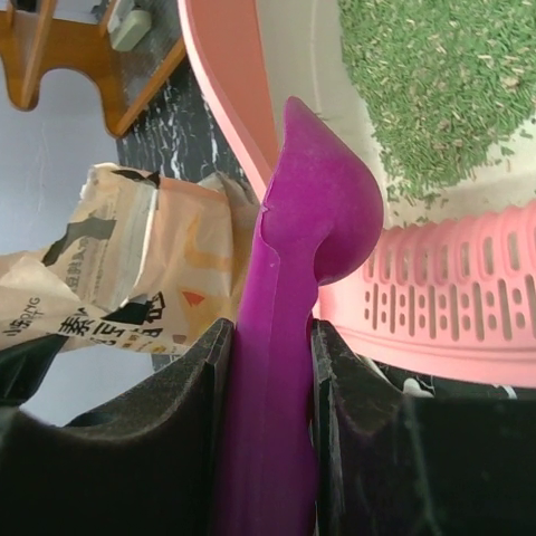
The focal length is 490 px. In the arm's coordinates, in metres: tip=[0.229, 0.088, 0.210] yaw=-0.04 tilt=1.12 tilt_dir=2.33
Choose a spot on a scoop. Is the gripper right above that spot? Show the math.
Scoop: at (318, 228)
Where the gripper would land: (485, 284)
Gap right in the picture ~ -0.008 m
Gap up in the picture ~ 0.030 m
Picture right, in the arm's axes = (cos(yaw), sin(yaw)) = (cos(-0.04), sin(-0.04)) = (0.999, -0.040)
Picture up, in the arm's axes = (-sin(yaw), cos(yaw)) = (0.040, 0.999)
Move = gap right * picture right + gap up * picture up = -0.008 * (0.999, -0.040) + 0.030 * (0.040, 0.999) = (-0.007, 0.030) m
New position = tip + move = (0.229, 0.088) + (-0.007, 0.030) = (0.222, 0.118) m
Distance to move = sqrt((-0.007)**2 + 0.030**2) = 0.031 m
Lined up (within 0.02 m)? 0.031 >= 0.02, so no
